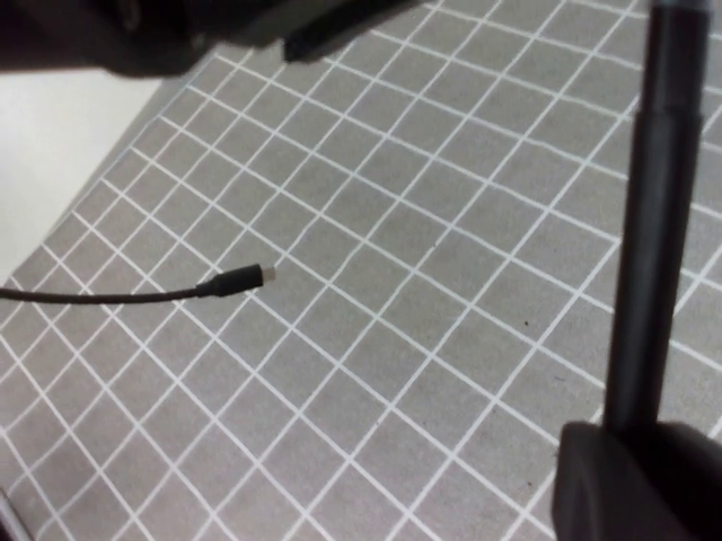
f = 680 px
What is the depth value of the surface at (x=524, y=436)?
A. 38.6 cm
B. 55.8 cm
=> A
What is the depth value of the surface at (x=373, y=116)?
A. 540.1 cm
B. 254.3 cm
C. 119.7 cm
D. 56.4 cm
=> D
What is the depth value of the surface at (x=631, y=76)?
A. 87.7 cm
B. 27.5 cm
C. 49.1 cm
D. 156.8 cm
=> C
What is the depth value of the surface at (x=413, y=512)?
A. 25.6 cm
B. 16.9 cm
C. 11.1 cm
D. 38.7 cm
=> D
